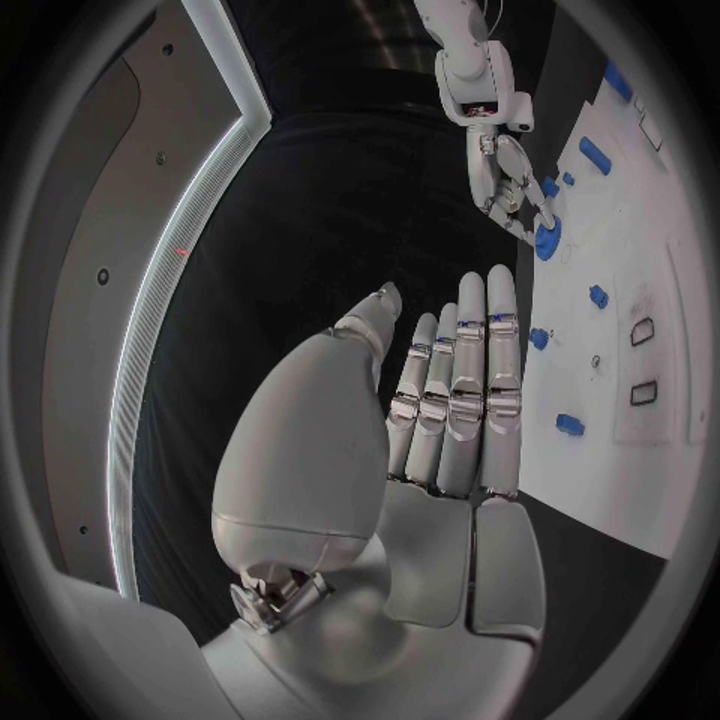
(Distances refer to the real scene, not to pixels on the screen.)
I'm wondering how far point <222, 230> is from point <315, 209>. 56.8cm.
Which is closer: point <222, 230>, point <317, 240>? Point <317, 240>.
How far is point <296, 306> from where the picture was taken? 65.1cm.
is point <315, 209> nearer to camera compared to point <324, 140> Yes.
Point <324, 140> to point <317, 240>, how far? 66.5cm.
What distance is there between point <393, 228> and point <371, 146>? 49.9cm.
